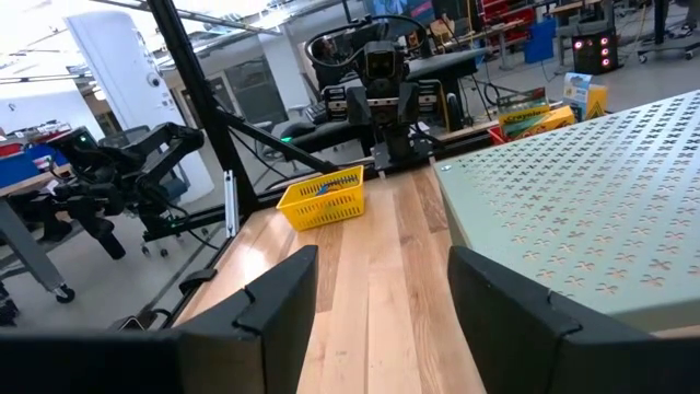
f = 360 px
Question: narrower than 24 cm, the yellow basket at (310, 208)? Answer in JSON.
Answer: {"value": true}

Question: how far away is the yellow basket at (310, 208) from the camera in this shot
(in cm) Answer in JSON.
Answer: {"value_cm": 60.2}

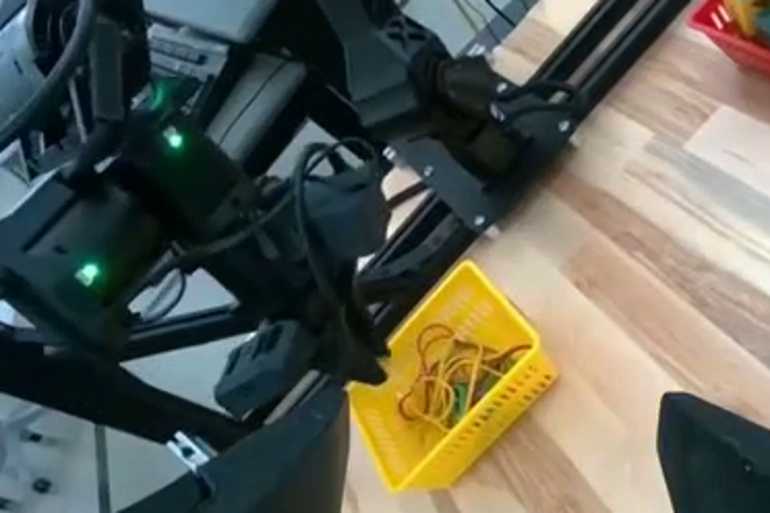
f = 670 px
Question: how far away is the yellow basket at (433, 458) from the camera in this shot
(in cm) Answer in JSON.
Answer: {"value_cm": 46.7}

